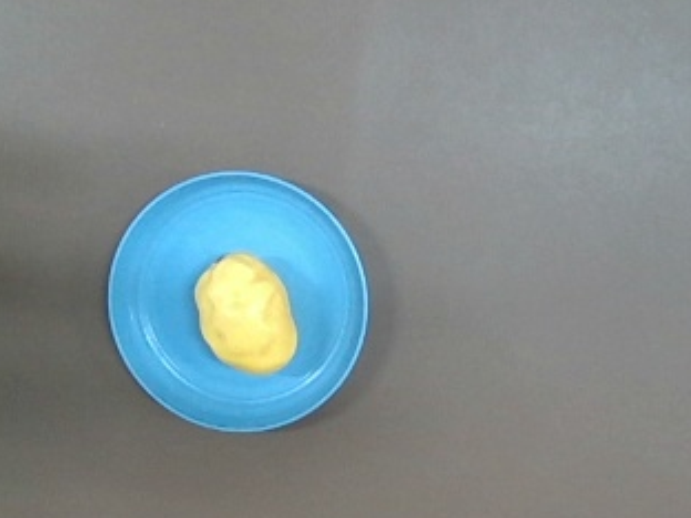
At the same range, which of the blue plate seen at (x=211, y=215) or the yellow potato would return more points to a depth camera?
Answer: the blue plate
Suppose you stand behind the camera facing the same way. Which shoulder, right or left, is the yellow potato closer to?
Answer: left
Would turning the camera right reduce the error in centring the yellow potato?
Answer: no
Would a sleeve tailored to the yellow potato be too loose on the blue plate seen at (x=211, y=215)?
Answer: no
